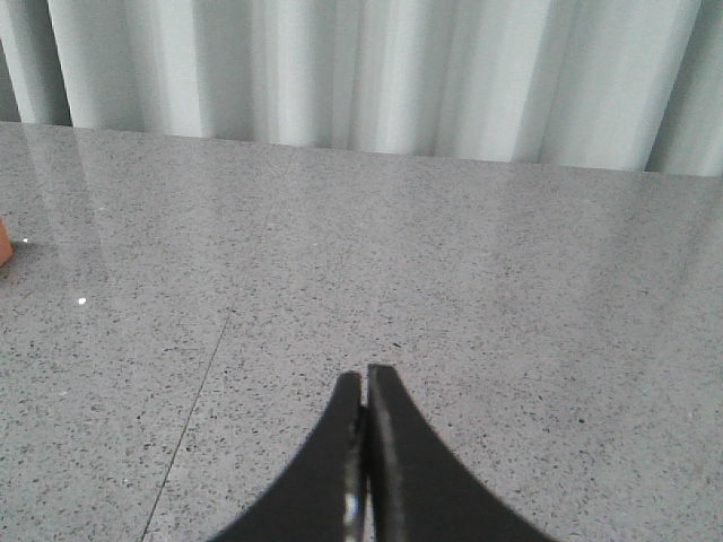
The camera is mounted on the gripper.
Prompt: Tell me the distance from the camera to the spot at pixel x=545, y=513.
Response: 11.5 inches

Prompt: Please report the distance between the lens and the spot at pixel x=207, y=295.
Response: 16.8 inches

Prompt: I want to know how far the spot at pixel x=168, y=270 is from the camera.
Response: 17.7 inches

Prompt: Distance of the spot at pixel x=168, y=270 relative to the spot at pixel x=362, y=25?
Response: 14.5 inches

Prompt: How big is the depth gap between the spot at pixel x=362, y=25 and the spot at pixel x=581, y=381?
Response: 10.3 inches

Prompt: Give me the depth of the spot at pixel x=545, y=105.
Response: 26.8 inches

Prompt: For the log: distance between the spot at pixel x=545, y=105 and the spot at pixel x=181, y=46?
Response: 17.0 inches

